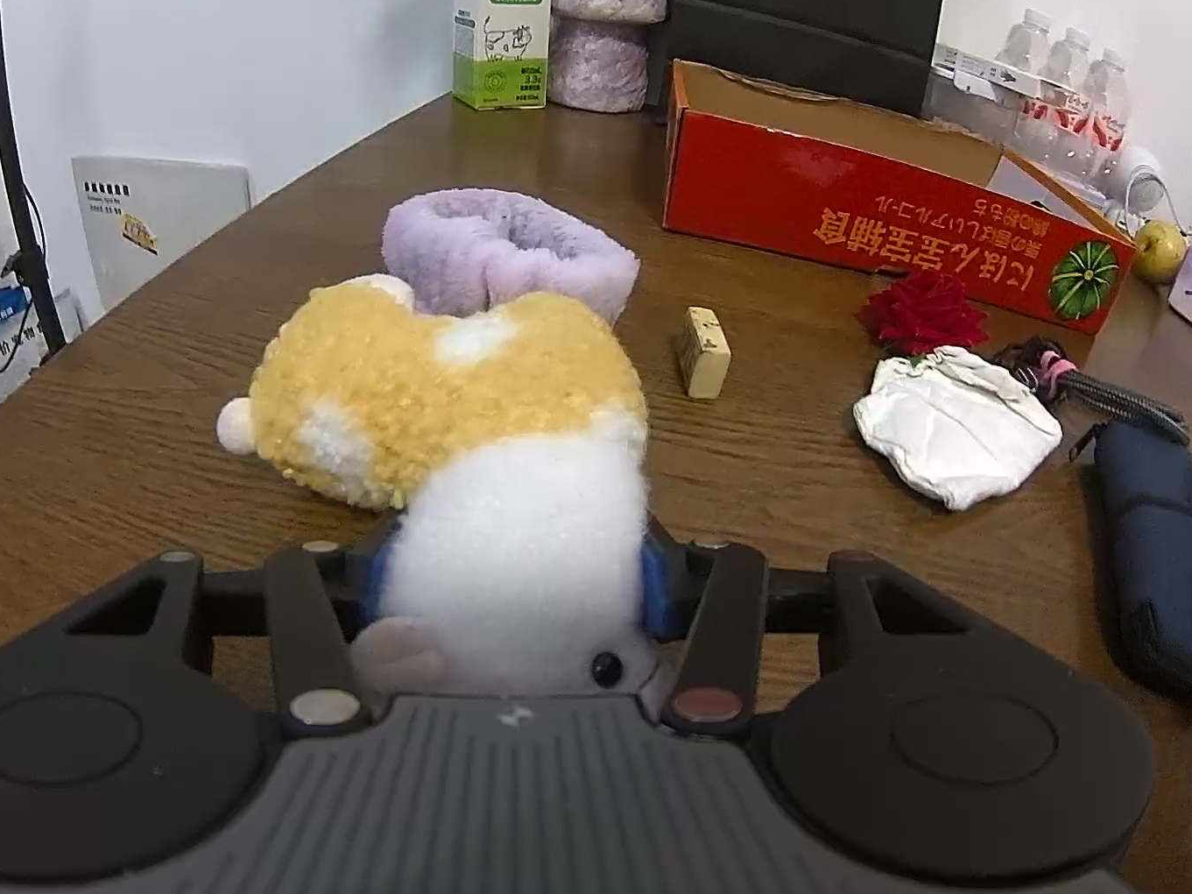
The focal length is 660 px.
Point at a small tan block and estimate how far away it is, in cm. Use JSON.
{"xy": [703, 351], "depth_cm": 22.5}
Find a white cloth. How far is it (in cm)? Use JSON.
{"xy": [961, 429], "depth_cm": 21.1}
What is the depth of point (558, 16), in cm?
58.3
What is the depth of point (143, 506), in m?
0.174
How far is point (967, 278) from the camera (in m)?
0.328
